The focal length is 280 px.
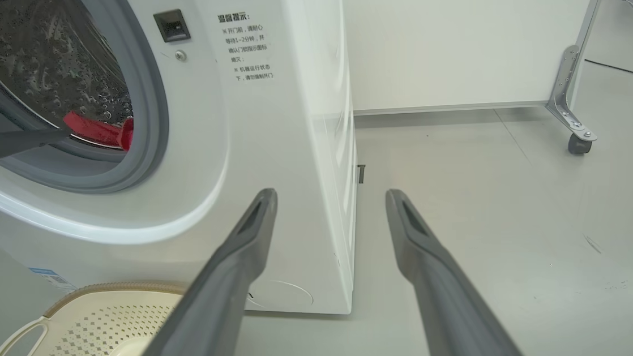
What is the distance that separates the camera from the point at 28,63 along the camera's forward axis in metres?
0.40

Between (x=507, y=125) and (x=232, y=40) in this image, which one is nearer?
(x=232, y=40)

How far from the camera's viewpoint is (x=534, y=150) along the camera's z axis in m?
0.67

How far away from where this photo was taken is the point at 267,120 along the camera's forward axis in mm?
210

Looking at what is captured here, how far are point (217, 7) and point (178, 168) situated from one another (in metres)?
0.17

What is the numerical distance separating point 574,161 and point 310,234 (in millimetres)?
689

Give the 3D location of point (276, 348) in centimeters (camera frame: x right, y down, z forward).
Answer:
(-6.0, 25.3, 41.6)

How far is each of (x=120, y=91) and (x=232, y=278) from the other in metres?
0.63

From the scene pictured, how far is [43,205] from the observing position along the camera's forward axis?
0.36 meters

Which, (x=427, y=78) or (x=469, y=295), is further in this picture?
(x=427, y=78)

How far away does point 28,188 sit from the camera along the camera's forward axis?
0.34 metres

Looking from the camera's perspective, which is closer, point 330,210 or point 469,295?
point 469,295

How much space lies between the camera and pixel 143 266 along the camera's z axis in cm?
39.0

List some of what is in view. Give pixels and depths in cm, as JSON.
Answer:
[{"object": "panel", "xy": [455, 37], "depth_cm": 64.7}, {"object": "castor", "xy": [577, 143], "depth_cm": 61.8}]

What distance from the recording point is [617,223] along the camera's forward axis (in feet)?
1.58

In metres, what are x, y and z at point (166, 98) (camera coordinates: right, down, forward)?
(-0.124, -0.065, 0.228)

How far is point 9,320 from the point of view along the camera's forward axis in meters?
0.53
